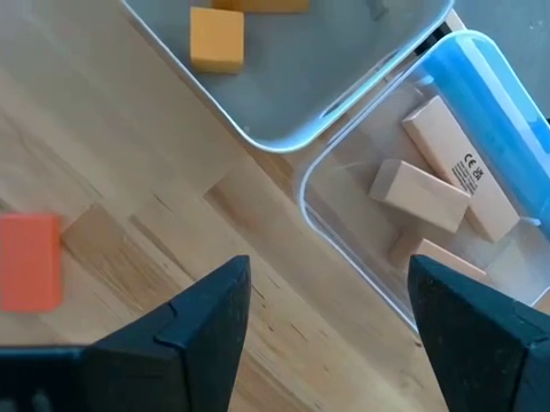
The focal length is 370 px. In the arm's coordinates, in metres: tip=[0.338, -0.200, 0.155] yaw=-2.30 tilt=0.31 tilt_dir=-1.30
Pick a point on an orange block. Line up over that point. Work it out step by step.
Orange block: at (28, 230)
Spot straight below the gripper: (274, 209)
Error right in the image ≈ -0.154 m
Error up in the image ≈ -0.008 m
Image right, in the arm's axes = (cos(yaw), sin(yaw)) = (cos(-2.30), sin(-2.30)) = (-0.666, -0.746)
Image up, in the arm's axes = (-sin(yaw), cos(yaw)) = (0.746, -0.666)
Move = error right · image right + error up · image up = -0.154 · (-0.666, -0.746) + (-0.008) · (0.746, -0.666) = (0.097, 0.120) m
New position = tip + move = (0.338, -0.200) + (0.097, 0.120) = (0.435, -0.080) m
Distance to move = √(0.097² + 0.120²) = 0.154 m
Lined up before moving (within 0.02 m)? 0.154 ≥ 0.02, so no
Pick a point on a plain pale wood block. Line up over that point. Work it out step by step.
Plain pale wood block: at (432, 127)
Spot straight below the gripper: (274, 209)
Error right in the image ≈ 0.111 m
Error up in the image ≈ 0.059 m
Image right, in the arm's axes = (cos(yaw), sin(yaw)) = (cos(-2.30), sin(-2.30)) = (-0.666, -0.746)
Image up, in the arm's axes = (-sin(yaw), cos(yaw)) = (0.746, -0.666)
Move = error right · image right + error up · image up = 0.111 · (-0.666, -0.746) + 0.059 · (0.746, -0.666) = (-0.030, -0.122) m
New position = tip + move = (0.338, -0.200) + (-0.030, -0.122) = (0.308, -0.322) m
Distance to move = √((-0.030)² + (-0.122)²) = 0.126 m
Lined up before moving (within 0.02 m)? 0.126 ≥ 0.02, so no
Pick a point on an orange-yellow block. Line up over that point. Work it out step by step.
Orange-yellow block: at (215, 24)
Spot straight below the gripper: (274, 209)
Error right in the image ≈ -0.038 m
Error up in the image ≈ 0.113 m
Image right, in the arm's axes = (cos(yaw), sin(yaw)) = (cos(-2.30), sin(-2.30)) = (-0.666, -0.746)
Image up, in the arm's axes = (-sin(yaw), cos(yaw)) = (0.746, -0.666)
Move = error right · image right + error up · image up = -0.038 · (-0.666, -0.746) + 0.113 · (0.746, -0.666) = (0.110, -0.047) m
New position = tip + move = (0.338, -0.200) + (0.110, -0.047) = (0.448, -0.247) m
Distance to move = √(0.110² + (-0.047)²) = 0.120 m
Lined up before moving (within 0.02 m)? 0.120 ≥ 0.02, so no
